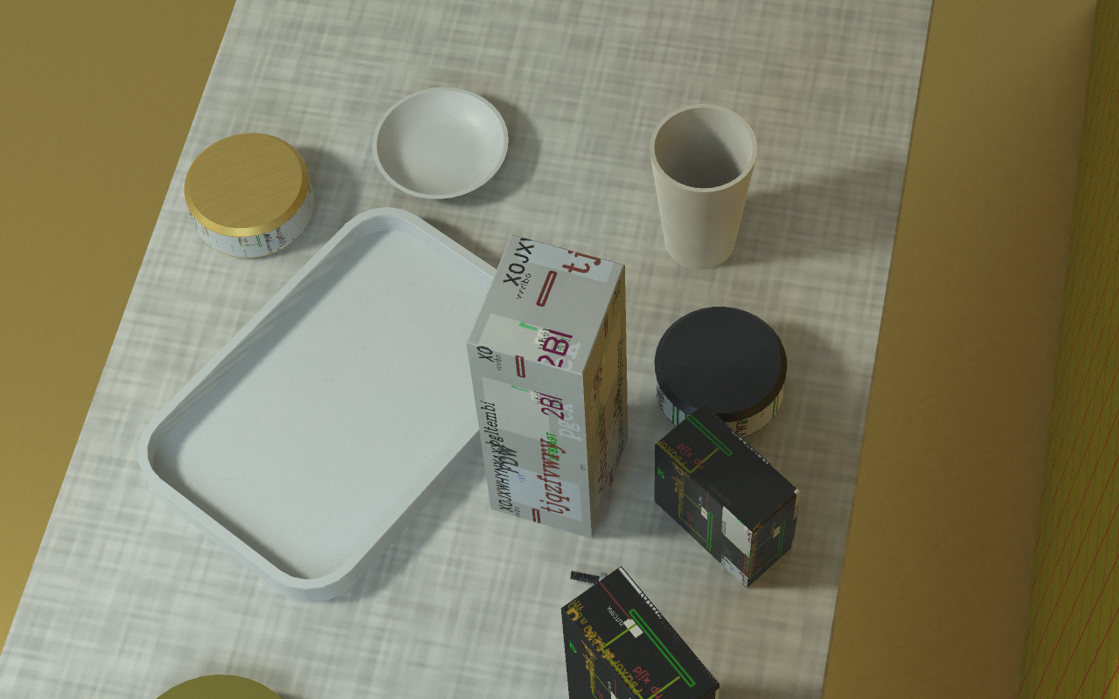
<question>I want to know how far the cup near x=702, y=162 is from the box near x=551, y=384. Report lengths in feet. Tell me briefly.</question>
<answer>1 foot</answer>
<question>What is the depth value of the cup near x=702, y=162? Report lengths in feet. Tell me briefly.</question>
<answer>I'd say 5 feet.</answer>
<question>depth of the box near x=551, y=384
Report lengths in feet. Tell me briefly.</question>
<answer>Maybe 4 feet.</answer>
<question>For this image, is the camera closer to pixel x=987, y=206 or not, when compared with the tray near x=330, y=408? Answer yes or no.</question>
<answer>No.</answer>
<question>From this vantage point, how far off is pixel x=111, y=431? Report lengths in feet. Tell me briefly.</question>
<answer>Looks like 5 feet.</answer>
<question>Guess how far pixel x=349, y=392 is from the lens. Report lengths in feet. Tell me briefly.</question>
<answer>It's about 5 feet away.</answer>
<question>How far apart, point to point, are pixel x=167, y=24 and the tray near x=330, y=408? Report lengths in feet. Tell me briefly.</question>
<answer>Straight line: 4 feet.</answer>
